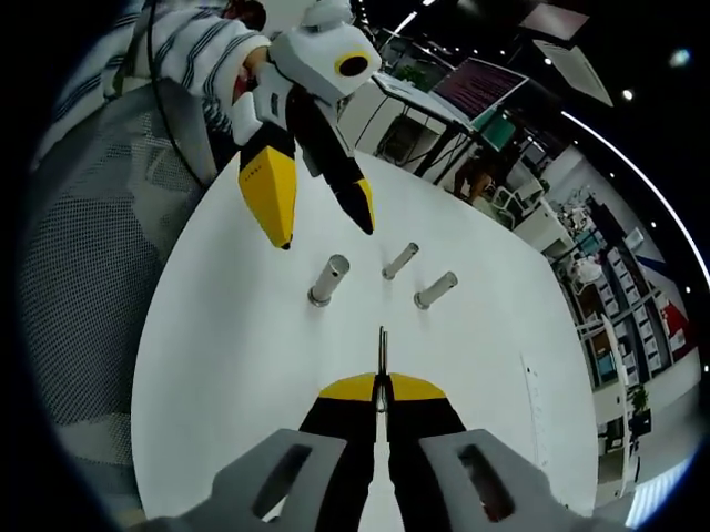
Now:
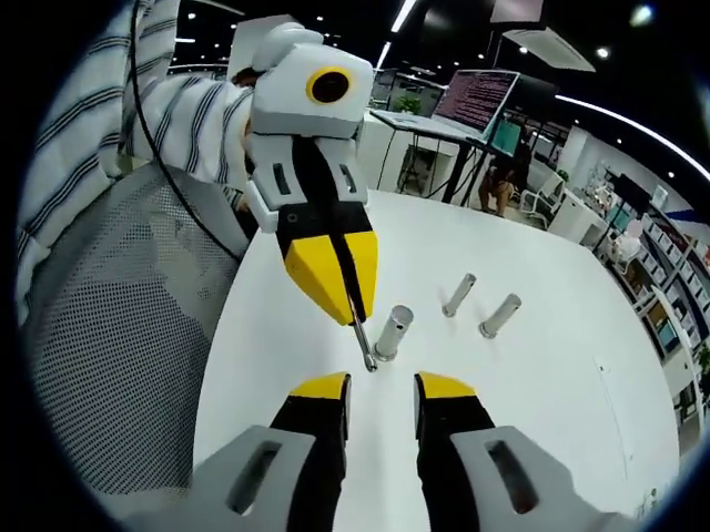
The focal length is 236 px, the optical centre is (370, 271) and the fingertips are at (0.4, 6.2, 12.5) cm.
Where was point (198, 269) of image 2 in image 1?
[164, 195]
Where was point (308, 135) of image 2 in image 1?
[312, 93]
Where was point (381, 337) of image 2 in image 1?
[317, 281]
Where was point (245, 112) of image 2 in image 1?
[248, 48]
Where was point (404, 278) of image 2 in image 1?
[348, 231]
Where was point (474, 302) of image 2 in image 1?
[414, 271]
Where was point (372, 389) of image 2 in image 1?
[301, 330]
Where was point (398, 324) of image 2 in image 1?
[334, 271]
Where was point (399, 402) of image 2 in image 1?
[325, 348]
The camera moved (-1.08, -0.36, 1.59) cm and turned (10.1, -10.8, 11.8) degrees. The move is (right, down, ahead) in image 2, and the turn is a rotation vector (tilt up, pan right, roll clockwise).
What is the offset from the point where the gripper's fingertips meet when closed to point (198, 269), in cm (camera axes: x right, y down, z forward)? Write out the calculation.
Same point in image 1: (164, 195)
Lens distortion: too large to triangulate
Estimated depth ≈ 22.3 cm
Right of the camera ≈ -20.2 cm
Down from the camera ≈ -0.2 cm
From the fingertips = (right, down, depth) - fingertips = (-20.2, -0.2, 22.3) - (0.4, 6.2, 12.5) = (-20.6, -6.4, 9.8) cm
Would closing now pinch that exact spot? no
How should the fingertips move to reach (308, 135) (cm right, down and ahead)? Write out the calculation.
Same point in image 1: (312, 93)
Lens distortion: too large to triangulate
Estimated depth ≈ 13.7 cm
Right of the camera ≈ -4.2 cm
Down from the camera ≈ -9.3 cm
From the fingertips = (right, down, depth) - fingertips = (-4.2, -9.3, 13.7) - (0.4, 6.2, 12.5) = (-4.6, -15.5, 1.2) cm
Would closing now pinch that exact spot? no
